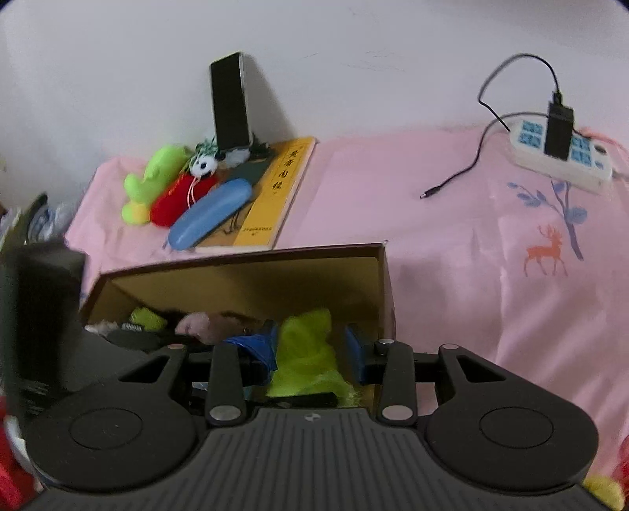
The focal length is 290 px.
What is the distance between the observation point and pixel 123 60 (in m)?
0.384

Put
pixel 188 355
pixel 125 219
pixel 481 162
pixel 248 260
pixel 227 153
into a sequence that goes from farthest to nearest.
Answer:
pixel 125 219 > pixel 227 153 > pixel 481 162 > pixel 248 260 > pixel 188 355

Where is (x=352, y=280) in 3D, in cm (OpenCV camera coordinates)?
(2.7, 1.7, 21.1)

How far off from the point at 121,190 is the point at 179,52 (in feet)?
1.185

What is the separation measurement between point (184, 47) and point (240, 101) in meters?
0.160

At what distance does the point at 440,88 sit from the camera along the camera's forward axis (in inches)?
13.99

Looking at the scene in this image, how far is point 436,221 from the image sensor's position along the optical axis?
1.009 ft

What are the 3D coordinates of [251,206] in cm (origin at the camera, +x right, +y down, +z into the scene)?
(-9.1, -7.2, 41.6)

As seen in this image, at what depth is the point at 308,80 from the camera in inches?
15.75

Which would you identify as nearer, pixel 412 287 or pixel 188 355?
pixel 188 355

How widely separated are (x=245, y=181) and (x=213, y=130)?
18.5cm

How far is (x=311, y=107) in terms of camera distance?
441 mm

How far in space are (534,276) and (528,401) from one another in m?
0.240

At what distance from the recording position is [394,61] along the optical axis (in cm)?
34.2

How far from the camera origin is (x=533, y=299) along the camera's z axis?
215 millimetres

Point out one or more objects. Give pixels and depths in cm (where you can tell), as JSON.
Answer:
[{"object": "blue case", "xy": [208, 216], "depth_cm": 40.0}, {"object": "charger", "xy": [558, 153]}, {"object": "black upright box", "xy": [230, 102], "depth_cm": 40.4}, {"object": "yellow book", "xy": [275, 197], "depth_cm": 41.3}, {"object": "cloth", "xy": [303, 354]}]

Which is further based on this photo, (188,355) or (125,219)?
(125,219)

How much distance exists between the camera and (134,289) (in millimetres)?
281
